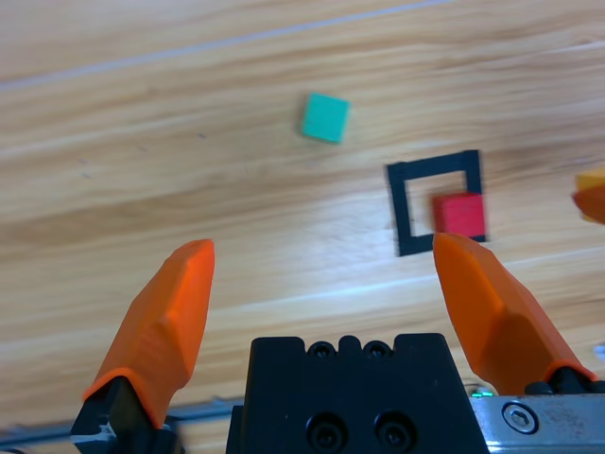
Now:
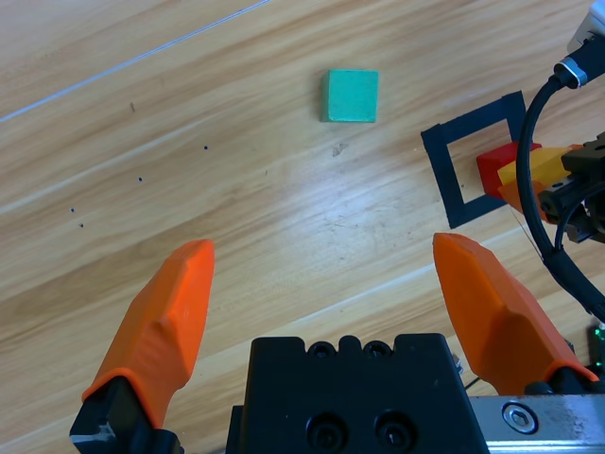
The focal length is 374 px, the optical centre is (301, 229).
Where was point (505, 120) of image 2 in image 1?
[463, 171]
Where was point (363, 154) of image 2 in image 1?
[332, 172]
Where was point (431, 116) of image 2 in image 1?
[396, 154]
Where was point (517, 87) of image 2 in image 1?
[476, 146]
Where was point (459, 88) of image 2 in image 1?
[425, 135]
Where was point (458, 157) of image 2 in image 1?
[413, 194]
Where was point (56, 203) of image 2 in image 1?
[71, 153]
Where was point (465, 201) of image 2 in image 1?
[413, 235]
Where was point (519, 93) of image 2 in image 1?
[476, 151]
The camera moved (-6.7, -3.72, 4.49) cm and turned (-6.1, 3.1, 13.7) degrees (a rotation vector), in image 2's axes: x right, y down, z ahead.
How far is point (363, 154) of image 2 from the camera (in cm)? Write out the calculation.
In image 1: (332, 172)
Lens distortion: small
With the camera's turn undone = (332, 172) rotated by (6.1, -3.1, -13.7) degrees = (293, 127)
Disparity in x = 293 − 363 = -70 px
Pixels from centre = 293 − 301 = -8 px
Depth = (focal length × move right − pixels from centre × move ahead) ÷ disparity = (374 × (-6.7) − (-8) × 4.49) ÷ (-70) = (-2505.8 − (-35.92)) ÷ (-70) = -2469.88 ÷ (-70) = 35.3 cm
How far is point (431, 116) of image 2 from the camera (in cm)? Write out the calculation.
In image 1: (396, 154)
Lens distortion: small
With the camera's turn undone = (396, 154) rotated by (6.1, -3.1, -13.7) degrees = (352, 94)
Disparity in x = 352 − 431 = -79 px
Pixels from centre = 352 − 301 = 51 px
Depth = (focal length × move right − pixels from centre × move ahead) ÷ disparity = (374 × (-6.7) − 51 × 4.49) ÷ (-79) = (-2505.8 − 228.99) ÷ (-79) = -2734.79 ÷ (-79) = 34.6 cm
